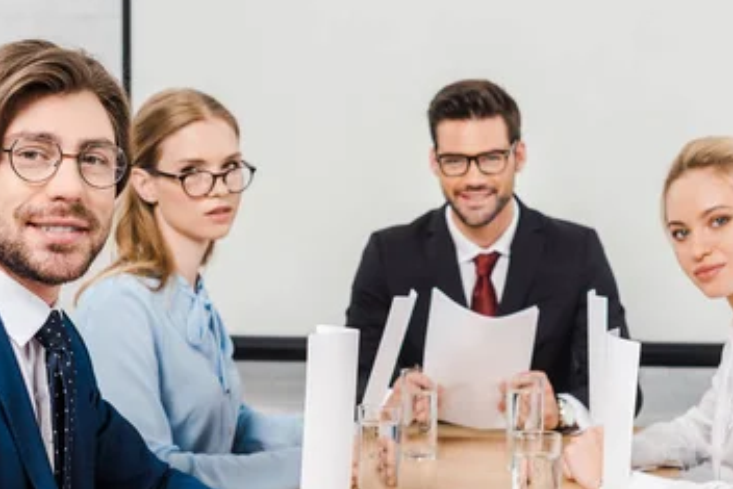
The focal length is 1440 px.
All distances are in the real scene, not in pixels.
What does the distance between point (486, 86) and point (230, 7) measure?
0.82 m

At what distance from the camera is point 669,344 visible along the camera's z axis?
13.0 feet

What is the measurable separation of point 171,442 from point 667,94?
201 cm

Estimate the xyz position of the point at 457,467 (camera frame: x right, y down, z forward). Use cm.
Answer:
(17, 41, 261)

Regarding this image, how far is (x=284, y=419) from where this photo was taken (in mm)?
2995

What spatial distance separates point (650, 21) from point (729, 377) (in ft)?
4.93

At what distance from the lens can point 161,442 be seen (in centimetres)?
243

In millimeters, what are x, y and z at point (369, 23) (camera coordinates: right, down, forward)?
(10, -610, 4021)

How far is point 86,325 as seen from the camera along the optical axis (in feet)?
8.16

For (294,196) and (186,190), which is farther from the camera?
(294,196)

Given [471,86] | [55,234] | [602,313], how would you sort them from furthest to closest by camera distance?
[471,86]
[602,313]
[55,234]

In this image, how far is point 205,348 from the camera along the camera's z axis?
2.64m

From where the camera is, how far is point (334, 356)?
56.7 inches

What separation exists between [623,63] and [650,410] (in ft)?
3.19

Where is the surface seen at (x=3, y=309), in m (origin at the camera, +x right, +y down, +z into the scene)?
(-0.41, 0.07, 1.66)

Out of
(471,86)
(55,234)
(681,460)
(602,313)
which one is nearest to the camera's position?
(55,234)

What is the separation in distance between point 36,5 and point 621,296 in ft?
5.95

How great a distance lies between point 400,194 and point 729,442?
164 centimetres

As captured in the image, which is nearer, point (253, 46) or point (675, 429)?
point (675, 429)

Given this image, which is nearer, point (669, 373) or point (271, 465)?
point (271, 465)

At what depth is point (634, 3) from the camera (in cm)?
396

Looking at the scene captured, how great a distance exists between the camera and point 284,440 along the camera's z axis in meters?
2.90

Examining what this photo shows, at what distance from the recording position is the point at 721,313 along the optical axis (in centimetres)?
396
